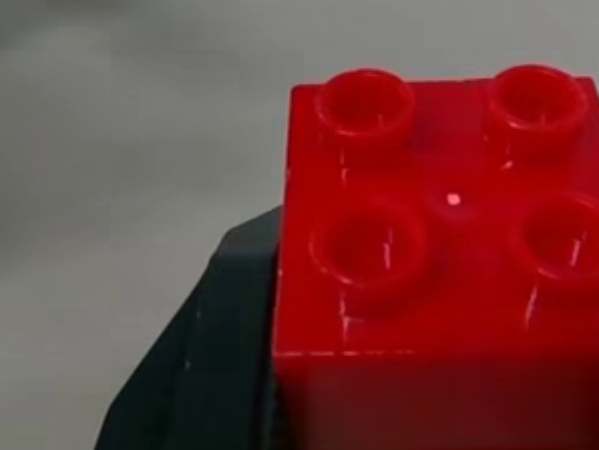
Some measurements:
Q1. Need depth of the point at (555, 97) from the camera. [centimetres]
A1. 7.4 centimetres.

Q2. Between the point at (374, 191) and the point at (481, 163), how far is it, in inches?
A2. 0.4 inches.

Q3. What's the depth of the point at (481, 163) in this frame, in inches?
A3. 2.8 inches.

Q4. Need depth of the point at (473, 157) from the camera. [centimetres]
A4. 7.3 centimetres.

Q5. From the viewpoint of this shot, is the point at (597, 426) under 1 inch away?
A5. No.

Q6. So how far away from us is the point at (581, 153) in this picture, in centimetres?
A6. 7.2 centimetres.

